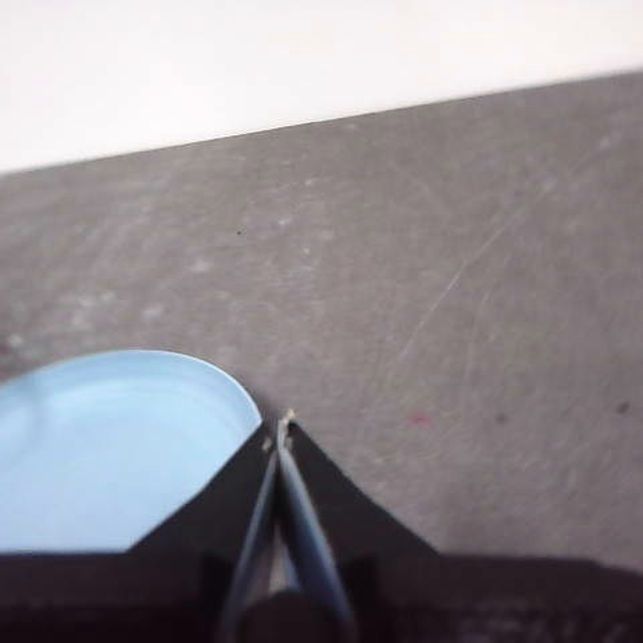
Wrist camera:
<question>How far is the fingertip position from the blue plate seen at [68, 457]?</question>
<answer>about 22.0 cm</answer>
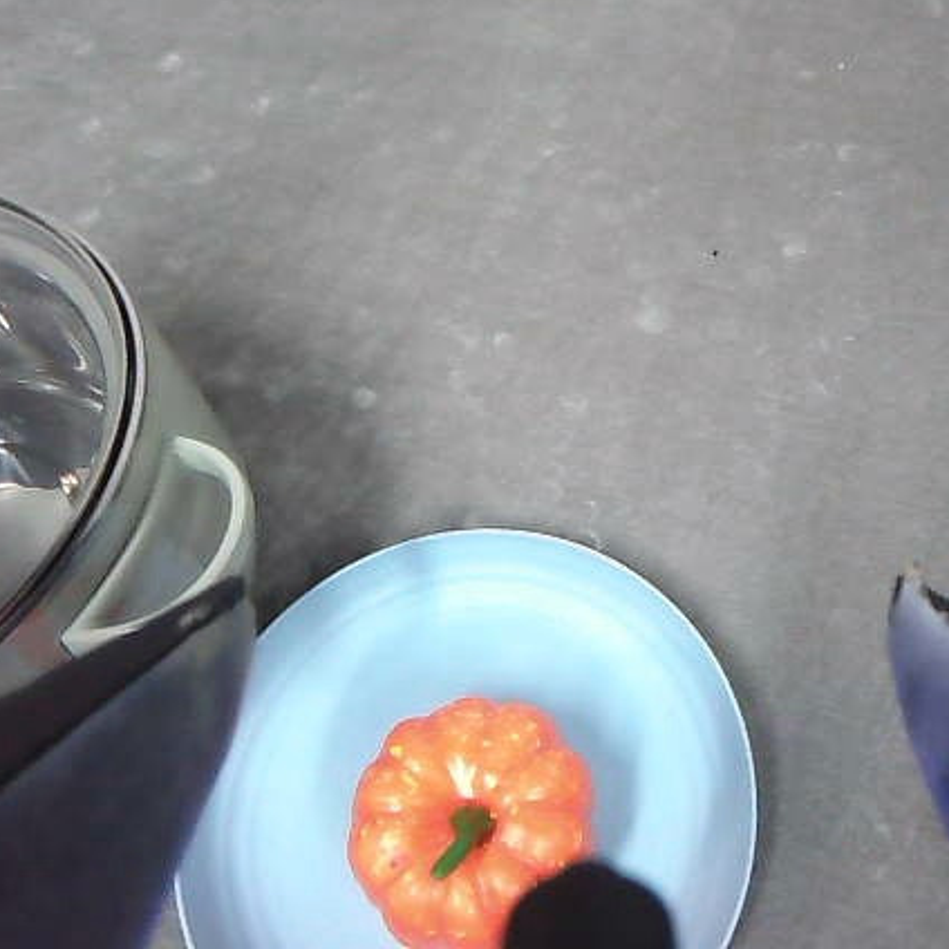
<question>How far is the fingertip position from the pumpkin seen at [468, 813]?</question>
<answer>about 20.4 cm</answer>
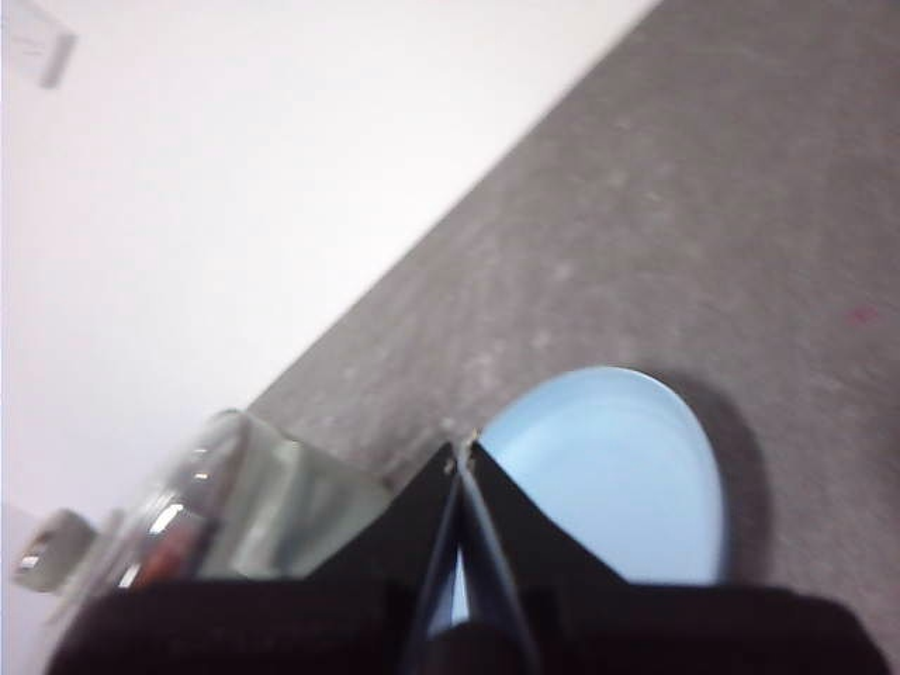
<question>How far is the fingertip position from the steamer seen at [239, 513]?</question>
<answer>about 22.9 cm</answer>
